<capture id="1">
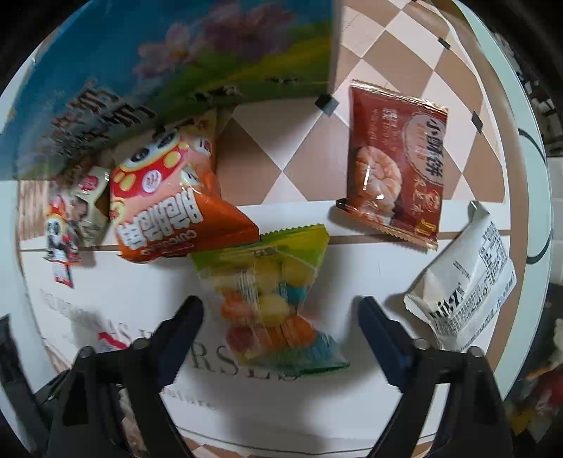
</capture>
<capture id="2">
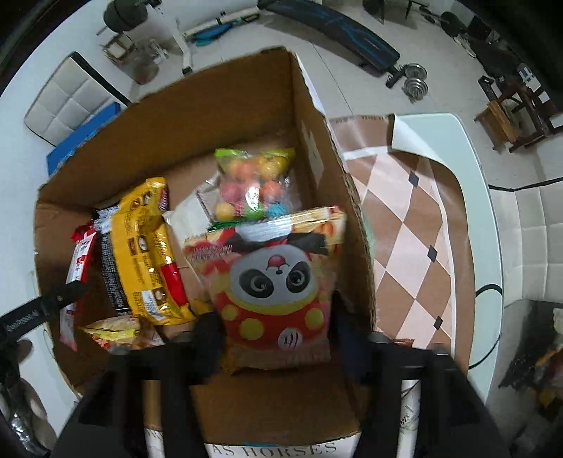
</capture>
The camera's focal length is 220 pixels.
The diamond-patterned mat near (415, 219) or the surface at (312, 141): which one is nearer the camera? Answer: surface at (312, 141)
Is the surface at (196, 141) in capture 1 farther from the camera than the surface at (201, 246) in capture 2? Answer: Yes.
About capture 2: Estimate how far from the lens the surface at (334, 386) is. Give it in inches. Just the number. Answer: 5.6
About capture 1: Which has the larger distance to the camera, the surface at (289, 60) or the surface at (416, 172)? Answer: surface at (416, 172)
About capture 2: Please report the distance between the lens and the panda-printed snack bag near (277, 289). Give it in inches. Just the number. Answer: 3.2
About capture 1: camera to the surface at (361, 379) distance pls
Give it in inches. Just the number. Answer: 5.5
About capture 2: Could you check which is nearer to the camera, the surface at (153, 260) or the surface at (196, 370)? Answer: surface at (196, 370)
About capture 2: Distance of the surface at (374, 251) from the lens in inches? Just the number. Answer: 7.9
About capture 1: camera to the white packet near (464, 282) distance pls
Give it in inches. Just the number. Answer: 3.9
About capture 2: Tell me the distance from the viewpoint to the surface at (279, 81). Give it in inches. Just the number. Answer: 5.1
